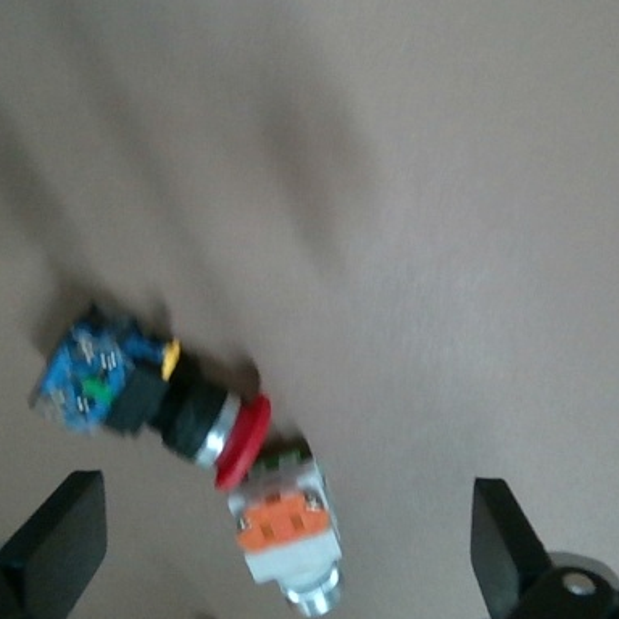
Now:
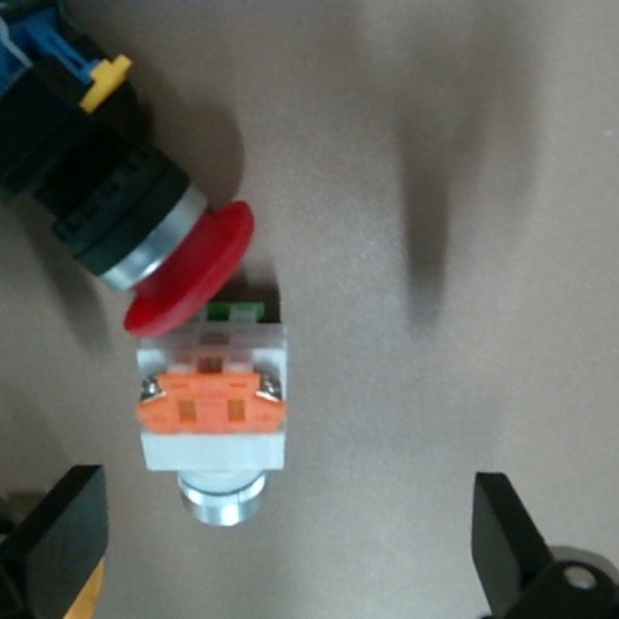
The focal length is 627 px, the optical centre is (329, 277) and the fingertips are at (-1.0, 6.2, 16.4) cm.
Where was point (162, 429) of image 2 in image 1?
[256, 550]
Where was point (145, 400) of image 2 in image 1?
[241, 534]
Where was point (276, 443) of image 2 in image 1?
[329, 538]
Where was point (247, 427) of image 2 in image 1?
[307, 532]
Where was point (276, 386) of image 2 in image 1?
[318, 500]
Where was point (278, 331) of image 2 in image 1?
[310, 464]
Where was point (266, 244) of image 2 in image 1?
[286, 411]
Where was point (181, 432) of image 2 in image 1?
[268, 548]
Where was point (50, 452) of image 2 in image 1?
[192, 594]
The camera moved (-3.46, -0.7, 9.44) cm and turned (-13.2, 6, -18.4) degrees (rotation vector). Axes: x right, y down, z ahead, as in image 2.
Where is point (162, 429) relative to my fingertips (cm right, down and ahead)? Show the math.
In image 1: (256, 550)
Lens distortion: small
Corrected for the turn = (256, 550) rotated by (13.2, -6, 18.4) degrees = (139, 353)
Parallax in y = 353 − 429 = -76 px
Pixels from centre = 353 − 277 = 76 px
Depth = (focal length × move down − pixels from centre × move ahead) ÷ parallax = (627 × (-0.7) − 76 × 9.44) ÷ (-76) = (-438.9 − 717.44) ÷ (-76) = -1156.34 ÷ (-76) = 15.2 cm
Right of the camera = (x − centre x) × depth ÷ focal length = (162 − 329) × 15.2 ÷ 627 = -4.0 cm
Down from the camera = (y − centre y) × depth ÷ focal length = (429 − 277) × 15.2 ÷ 627 = 3.7 cm
Offset = (right, down, depth) − fingertips = (-4.0, 3.7, 15.2) − (-1.0, 6.2, 16.4) = (-3.0, -2.5, -1.2) cm
Between the fingers? no
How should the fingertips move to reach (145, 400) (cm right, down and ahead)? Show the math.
In image 1: (241, 534)
Lens distortion: small
Corrected for the turn = (241, 534) rotated by (13.2, -6, 18.4) degrees = (128, 335)
Parallax in y = 335 − 400 = -65 px
Pixels from centre = 335 − 277 = 58 px
Depth = (focal length × move down − pixels from centre × move ahead) ÷ parallax = (627 × (-0.7) − 58 × 9.44) ÷ (-65) = (-438.9 − 547.52) ÷ (-65) = -986.42 ÷ (-65) = 15.2 cm
Right of the camera = (x − centre x) × depth ÷ focal length = (145 − 329) × 15.2 ÷ 627 = -4.5 cm
Down from the camera = (y − centre y) × depth ÷ focal length = (400 − 277) × 15.2 ÷ 627 = 3.0 cm
Offset = (right, down, depth) − fingertips = (-4.5, 3.0, 15.2) − (-1.0, 6.2, 16.4) = (-3.5, -3.2, -1.2) cm
Between the fingers? no
